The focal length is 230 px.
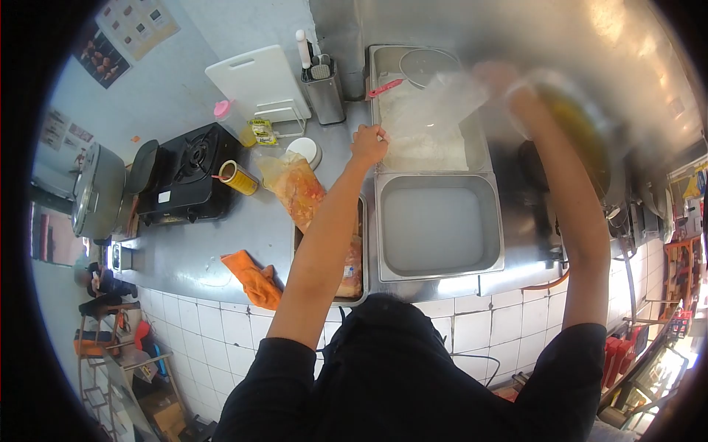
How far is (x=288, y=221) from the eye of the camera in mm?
670

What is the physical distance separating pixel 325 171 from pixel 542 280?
88.5cm

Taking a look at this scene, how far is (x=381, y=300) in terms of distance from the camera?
0.561 metres

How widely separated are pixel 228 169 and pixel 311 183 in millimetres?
289

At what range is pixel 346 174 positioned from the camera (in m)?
0.404

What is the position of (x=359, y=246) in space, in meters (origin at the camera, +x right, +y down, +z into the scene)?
(-0.054, 0.074, 0.615)

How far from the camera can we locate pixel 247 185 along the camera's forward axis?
2.052 ft

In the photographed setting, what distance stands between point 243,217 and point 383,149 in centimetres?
53.2

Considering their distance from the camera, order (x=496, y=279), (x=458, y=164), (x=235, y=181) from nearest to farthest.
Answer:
1. (x=235, y=181)
2. (x=496, y=279)
3. (x=458, y=164)

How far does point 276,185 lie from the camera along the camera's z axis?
0.536 meters

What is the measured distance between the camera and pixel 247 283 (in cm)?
58.1

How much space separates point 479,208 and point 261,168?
2.002 feet

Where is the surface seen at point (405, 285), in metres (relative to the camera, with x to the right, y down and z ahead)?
(0.127, 0.318, 1.051)

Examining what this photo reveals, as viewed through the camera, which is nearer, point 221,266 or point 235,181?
point 235,181

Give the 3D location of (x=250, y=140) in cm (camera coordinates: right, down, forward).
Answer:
(-46.9, -28.8, 69.3)

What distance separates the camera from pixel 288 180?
1.773 feet

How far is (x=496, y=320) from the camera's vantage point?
1366 mm

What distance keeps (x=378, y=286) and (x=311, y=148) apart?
0.753m

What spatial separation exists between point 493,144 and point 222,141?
0.965 meters

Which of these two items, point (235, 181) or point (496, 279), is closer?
point (235, 181)

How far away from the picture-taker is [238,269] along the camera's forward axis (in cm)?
60.2

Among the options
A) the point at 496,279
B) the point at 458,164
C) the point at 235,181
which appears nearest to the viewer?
the point at 235,181
